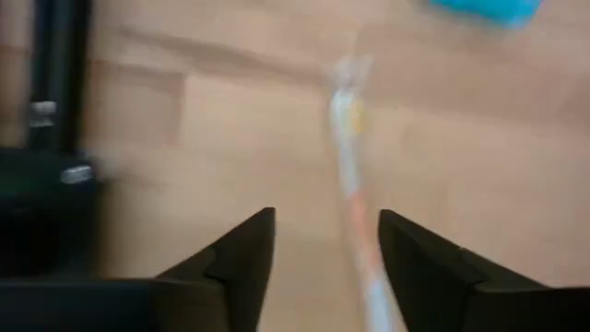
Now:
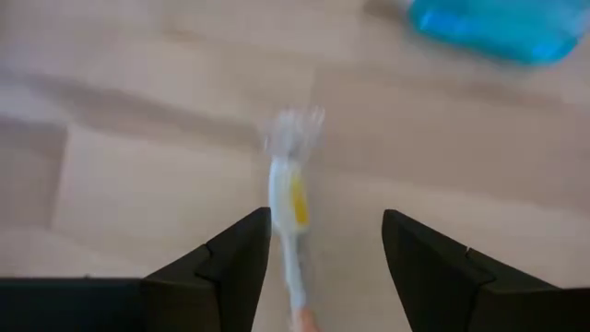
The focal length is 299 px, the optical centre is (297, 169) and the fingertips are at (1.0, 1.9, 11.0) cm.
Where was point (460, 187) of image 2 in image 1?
[464, 115]
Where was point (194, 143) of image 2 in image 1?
[277, 84]
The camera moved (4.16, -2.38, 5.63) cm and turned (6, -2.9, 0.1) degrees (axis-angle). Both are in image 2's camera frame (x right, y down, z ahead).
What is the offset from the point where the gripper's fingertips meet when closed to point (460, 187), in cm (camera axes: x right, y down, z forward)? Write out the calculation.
Same point in image 1: (464, 115)
Lens distortion: small
Corrected for the turn = (464, 115) rotated by (-6, 2.9, -0.1) degrees = (482, 145)
Disparity in y = 145 - 187 = -42 px
Pixels from centre = 145 - 169 = -24 px
Depth = (focal length * move down - pixels from centre * move ahead) / disparity = (299 * (-2.38) - (-24) * 5.63) / (-42) = (-711.62 - (-135.12)) / (-42) = -576.5 / (-42) = 13.7 cm
Right of the camera = (x - centre x) * depth / focal length = (460 - 297) * 13.7 / 299 = 7.5 cm
Down from the camera = (y - centre y) * depth / focal length = (187 - 169) * 13.7 / 299 = 0.8 cm
Offset = (right, down, depth) - fingertips = (7.5, 0.8, 13.7) - (1.0, 1.9, 11.0) = (6.5, -1.1, 2.7) cm
Between the fingers? no
